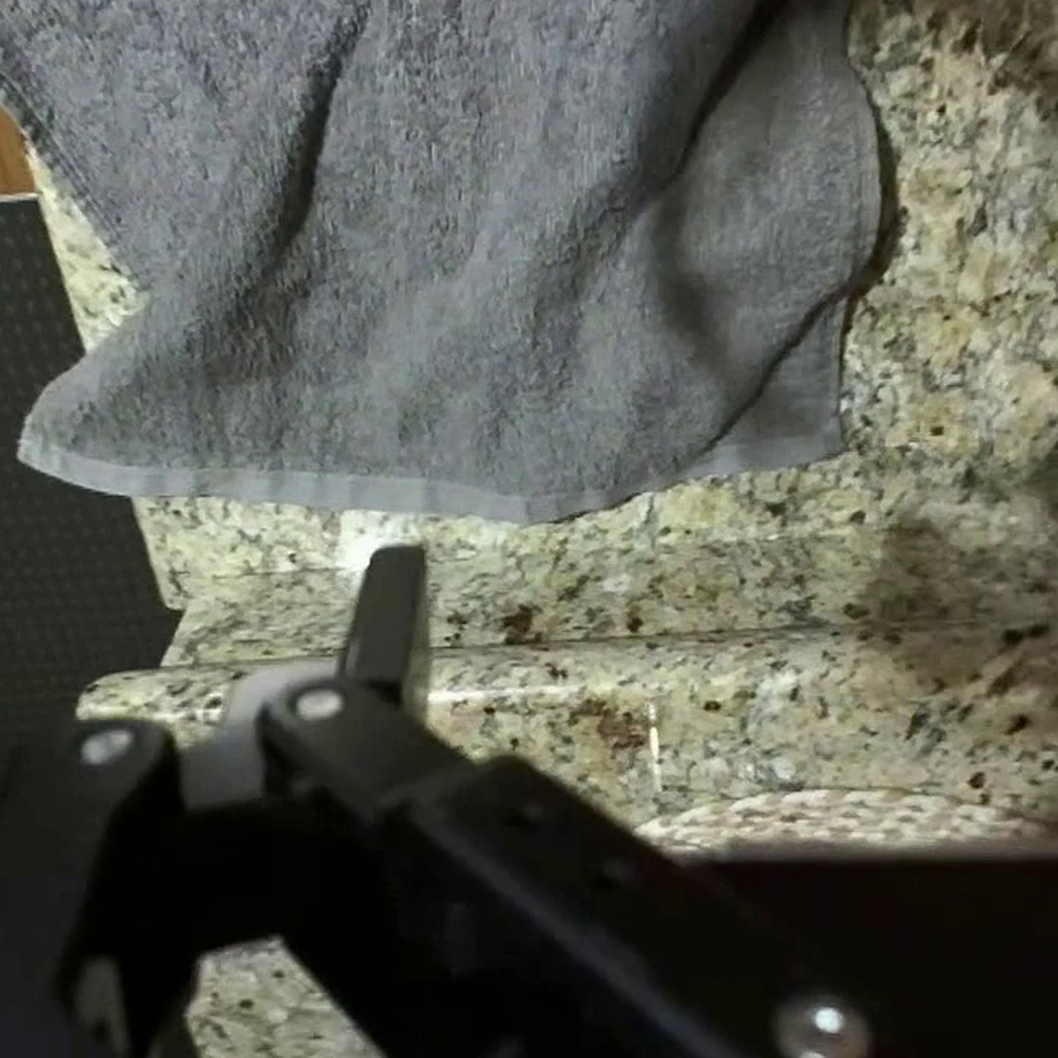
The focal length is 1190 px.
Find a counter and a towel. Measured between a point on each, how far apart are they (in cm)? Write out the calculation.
Counter: at (982, 262), depth ~ 53.1 cm
Towel: at (465, 247), depth ~ 52.4 cm
Offset in the image plane ~ 23.0 cm
Depth offset = 53.1 - 52.4 = 0.7 cm
Distance = sqrt(offset in the image plane**2 + depth offset**2) = sqrt(23.0**2 + 0.7**2) = 23.0 cm
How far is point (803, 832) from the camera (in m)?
0.540
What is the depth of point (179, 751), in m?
0.114
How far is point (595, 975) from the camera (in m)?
0.076
